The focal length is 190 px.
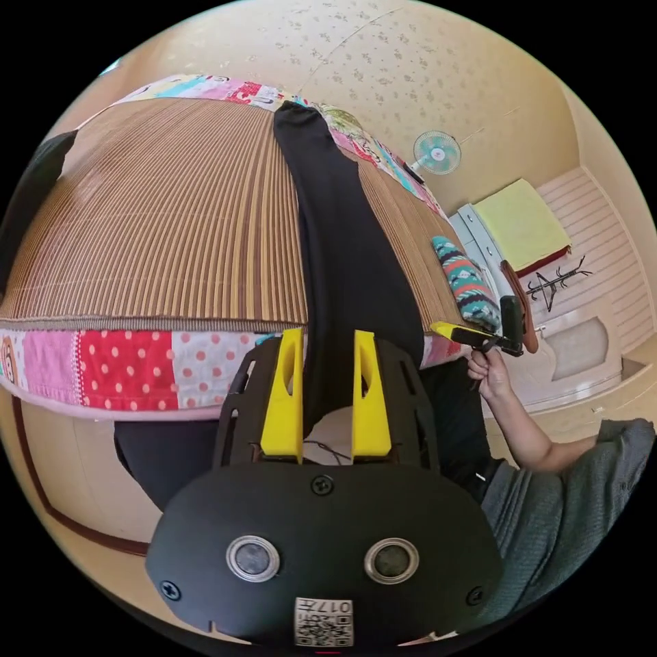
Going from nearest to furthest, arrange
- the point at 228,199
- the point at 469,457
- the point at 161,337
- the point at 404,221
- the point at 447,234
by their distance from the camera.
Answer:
the point at 161,337 → the point at 228,199 → the point at 469,457 → the point at 404,221 → the point at 447,234

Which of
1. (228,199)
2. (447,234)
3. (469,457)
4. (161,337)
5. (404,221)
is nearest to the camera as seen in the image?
(161,337)

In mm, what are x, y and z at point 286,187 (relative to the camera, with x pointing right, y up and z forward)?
(-99, 318, 335)

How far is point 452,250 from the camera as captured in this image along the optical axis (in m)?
0.695

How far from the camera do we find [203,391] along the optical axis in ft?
0.631

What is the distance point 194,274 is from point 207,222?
0.097 metres

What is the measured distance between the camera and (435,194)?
1674 millimetres

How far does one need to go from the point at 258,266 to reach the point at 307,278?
0.074 m

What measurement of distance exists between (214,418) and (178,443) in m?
0.056

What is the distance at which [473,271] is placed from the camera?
26.27 inches

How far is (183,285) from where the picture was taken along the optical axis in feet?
0.617

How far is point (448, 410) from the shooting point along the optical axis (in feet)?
1.787

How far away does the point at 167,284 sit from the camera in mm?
177

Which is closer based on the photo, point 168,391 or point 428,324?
point 168,391

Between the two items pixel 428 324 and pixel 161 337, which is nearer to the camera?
pixel 161 337

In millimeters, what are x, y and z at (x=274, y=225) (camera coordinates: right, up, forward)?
(-98, 188, 288)

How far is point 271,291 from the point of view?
0.826 ft

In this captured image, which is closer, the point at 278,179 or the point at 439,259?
the point at 278,179

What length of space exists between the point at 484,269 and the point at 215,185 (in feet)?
3.926

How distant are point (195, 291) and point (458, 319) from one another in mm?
772

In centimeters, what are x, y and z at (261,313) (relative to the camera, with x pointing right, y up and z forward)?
(-9.1, 2.9, 23.5)

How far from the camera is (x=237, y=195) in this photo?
0.263 metres

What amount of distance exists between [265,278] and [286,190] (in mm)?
239
